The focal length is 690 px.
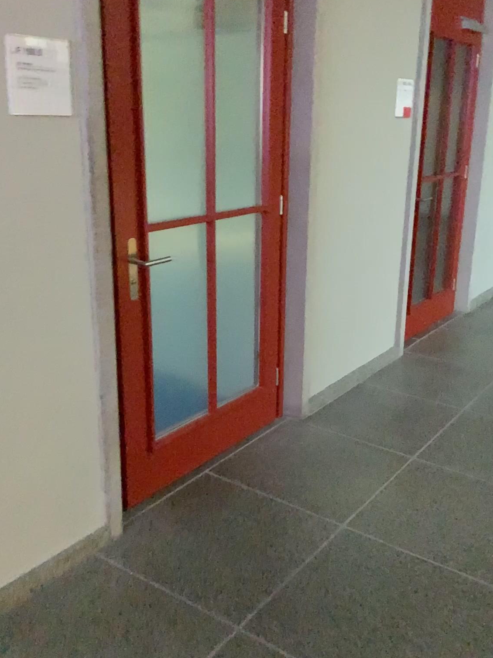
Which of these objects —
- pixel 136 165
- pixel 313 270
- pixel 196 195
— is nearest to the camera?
pixel 136 165

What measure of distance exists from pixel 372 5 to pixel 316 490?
94.8 inches

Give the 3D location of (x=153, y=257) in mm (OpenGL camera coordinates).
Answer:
(-356, 273, -2656)

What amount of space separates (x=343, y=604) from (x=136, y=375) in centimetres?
109

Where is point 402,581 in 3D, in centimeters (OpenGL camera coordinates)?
(52, -85, -234)

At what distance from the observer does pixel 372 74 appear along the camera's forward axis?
3.59 metres

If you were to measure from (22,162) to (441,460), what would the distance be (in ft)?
7.18

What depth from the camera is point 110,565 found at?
7.93ft

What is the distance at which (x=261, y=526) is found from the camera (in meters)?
2.66

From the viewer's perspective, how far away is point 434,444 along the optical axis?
130 inches

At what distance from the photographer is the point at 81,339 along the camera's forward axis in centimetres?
231

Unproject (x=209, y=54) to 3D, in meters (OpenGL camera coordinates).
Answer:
(-0.16, 1.18, -2.96)

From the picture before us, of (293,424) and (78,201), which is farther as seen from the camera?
(293,424)

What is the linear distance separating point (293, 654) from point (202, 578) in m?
0.45

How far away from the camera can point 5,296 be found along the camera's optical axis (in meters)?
2.02

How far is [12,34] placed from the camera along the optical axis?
1.88m

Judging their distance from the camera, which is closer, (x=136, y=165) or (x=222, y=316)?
(x=136, y=165)

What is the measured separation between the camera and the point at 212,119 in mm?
3171

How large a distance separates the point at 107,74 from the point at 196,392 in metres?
1.32

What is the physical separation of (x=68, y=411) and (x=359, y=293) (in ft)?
6.83

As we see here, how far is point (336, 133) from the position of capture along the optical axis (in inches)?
134

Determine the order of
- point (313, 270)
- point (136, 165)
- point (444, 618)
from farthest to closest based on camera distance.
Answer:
point (313, 270)
point (136, 165)
point (444, 618)

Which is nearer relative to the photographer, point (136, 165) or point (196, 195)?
point (136, 165)
